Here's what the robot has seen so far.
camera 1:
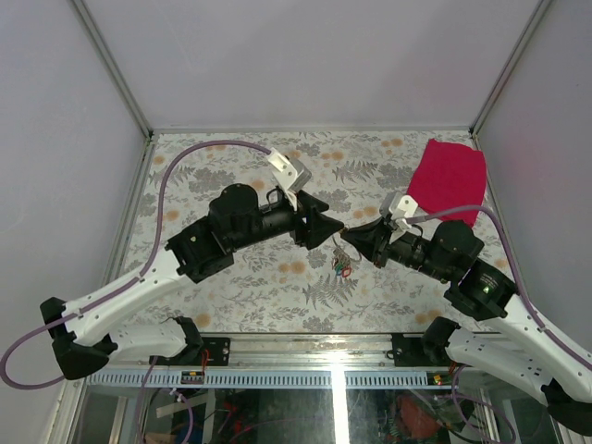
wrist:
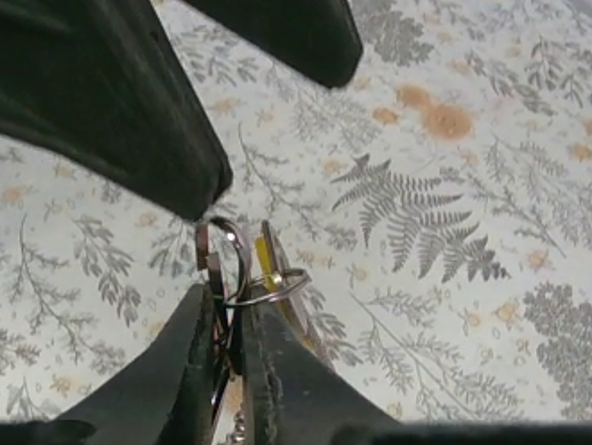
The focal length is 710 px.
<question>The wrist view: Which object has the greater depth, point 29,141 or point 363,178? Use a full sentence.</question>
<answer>Of the pair point 29,141 and point 363,178, the one farther out is point 363,178.</answer>
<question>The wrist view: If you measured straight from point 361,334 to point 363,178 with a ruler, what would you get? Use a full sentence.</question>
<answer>The vector from point 361,334 to point 363,178 has a length of 14.7cm.</answer>
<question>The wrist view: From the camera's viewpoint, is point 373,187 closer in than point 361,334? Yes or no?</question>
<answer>No.</answer>
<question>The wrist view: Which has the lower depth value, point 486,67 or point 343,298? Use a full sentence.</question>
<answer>Depth-wise, of point 486,67 and point 343,298, the nearer is point 343,298.</answer>
